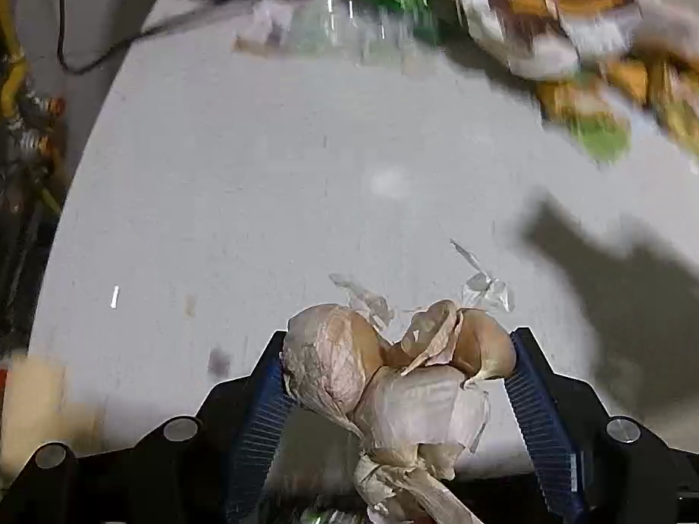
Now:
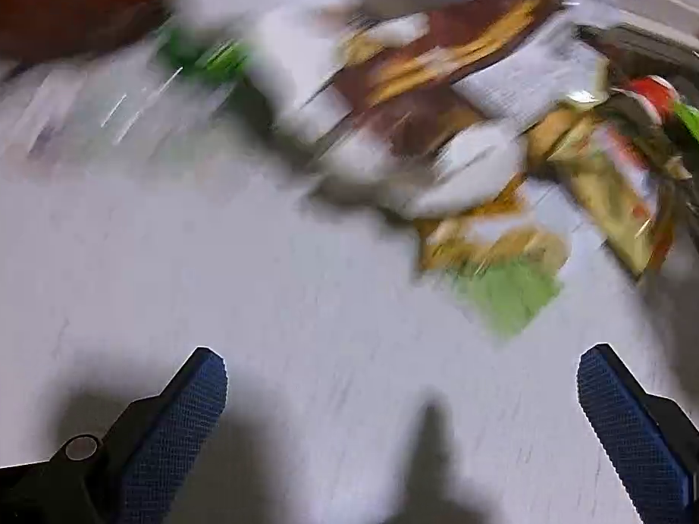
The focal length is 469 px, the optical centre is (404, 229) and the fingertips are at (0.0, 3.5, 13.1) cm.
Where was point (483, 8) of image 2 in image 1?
out of view
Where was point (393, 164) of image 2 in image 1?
[533, 52]
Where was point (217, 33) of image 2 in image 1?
out of view
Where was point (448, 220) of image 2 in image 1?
[560, 93]
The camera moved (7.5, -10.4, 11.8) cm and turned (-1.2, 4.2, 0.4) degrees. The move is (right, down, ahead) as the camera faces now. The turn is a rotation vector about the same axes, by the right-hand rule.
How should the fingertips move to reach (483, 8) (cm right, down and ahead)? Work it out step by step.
Same point in image 1: out of view, so can't triangulate
Depth ≈ 25.3 cm
Right of the camera ≈ 4.7 cm
Down from the camera ≈ -13.1 cm
Offset = (right, down, depth) - fingertips = (4.7, -13.1, 25.3) - (0.0, 3.5, 13.1) = (4.7, -16.6, 12.2) cm
If I closed now, would that point be between the fingertips? no
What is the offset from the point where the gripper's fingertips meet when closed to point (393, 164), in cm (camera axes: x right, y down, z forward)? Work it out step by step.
Same point in image 1: (533, 52)
Lens distortion: too large to triangulate
Depth ≈ 19.7 cm
Right of the camera = (x - centre x) * depth / focal length = (393 - 404) * 19.7 / 469 = -0.5 cm
Down from the camera = (y - centre y) * depth / focal length = (164 - 229) * 19.7 / 469 = -2.7 cm
Offset = (right, down, depth) - fingertips = (-0.5, -2.7, 19.7) - (0.0, 3.5, 13.1) = (-0.5, -6.2, 6.6) cm
If I closed now, would that point be between the fingertips? no
